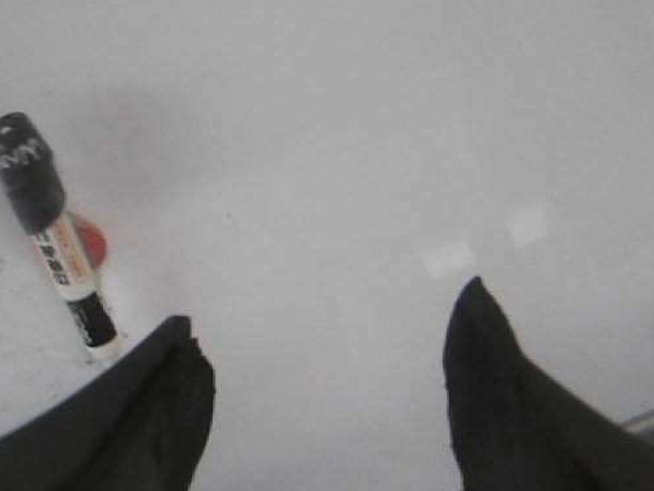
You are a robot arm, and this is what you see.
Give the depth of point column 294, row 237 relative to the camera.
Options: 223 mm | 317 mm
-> 317 mm
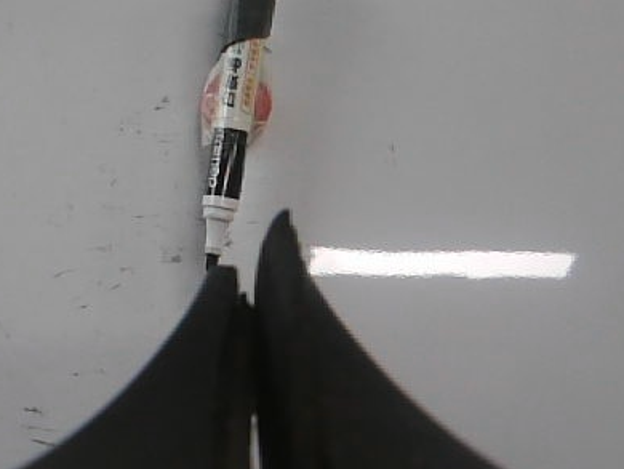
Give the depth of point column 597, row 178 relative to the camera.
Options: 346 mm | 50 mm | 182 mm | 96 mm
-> 346 mm
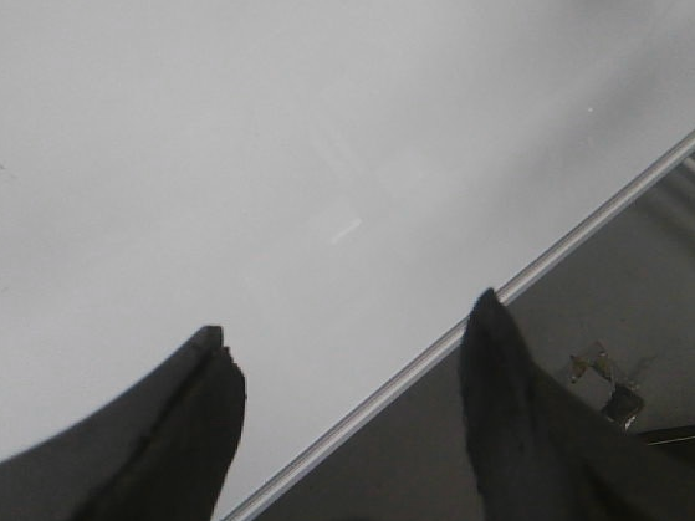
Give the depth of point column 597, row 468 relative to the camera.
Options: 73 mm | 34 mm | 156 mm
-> 73 mm
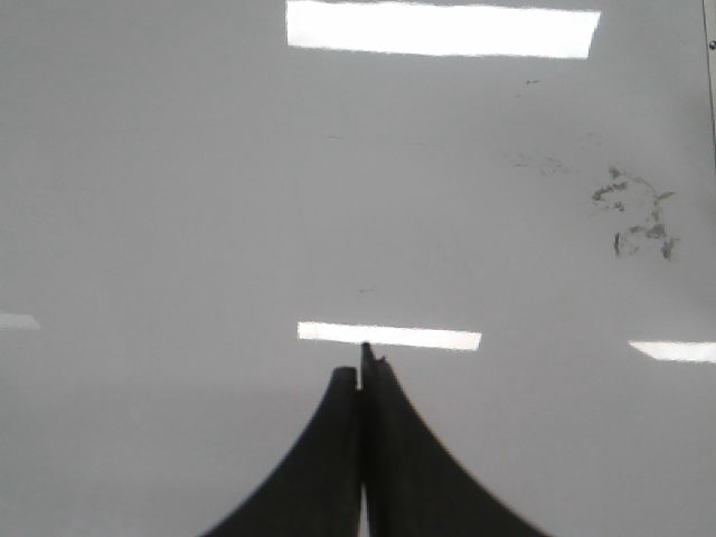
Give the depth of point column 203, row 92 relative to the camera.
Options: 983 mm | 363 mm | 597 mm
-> 363 mm
